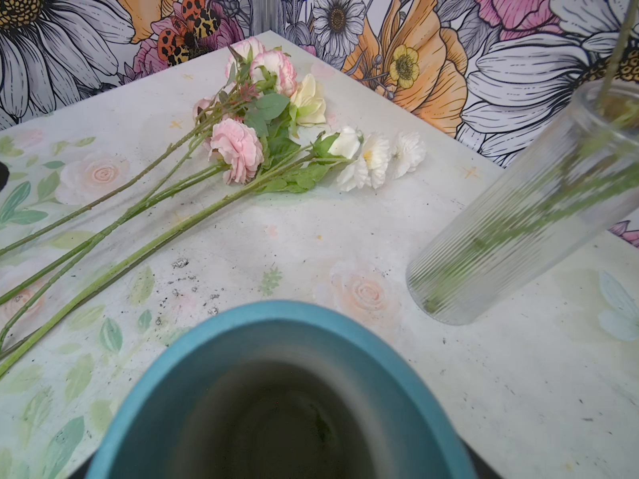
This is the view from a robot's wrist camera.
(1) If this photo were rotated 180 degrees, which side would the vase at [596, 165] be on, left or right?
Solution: left
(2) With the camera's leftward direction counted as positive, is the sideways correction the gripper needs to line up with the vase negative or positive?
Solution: negative
